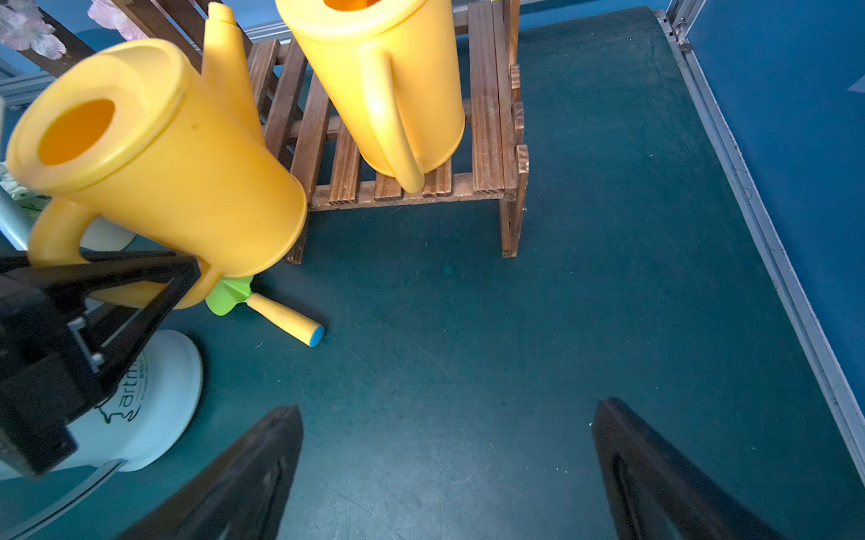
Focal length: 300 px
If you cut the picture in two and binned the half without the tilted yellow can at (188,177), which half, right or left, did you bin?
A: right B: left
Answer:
A
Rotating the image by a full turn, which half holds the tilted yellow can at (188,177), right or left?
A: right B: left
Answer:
B
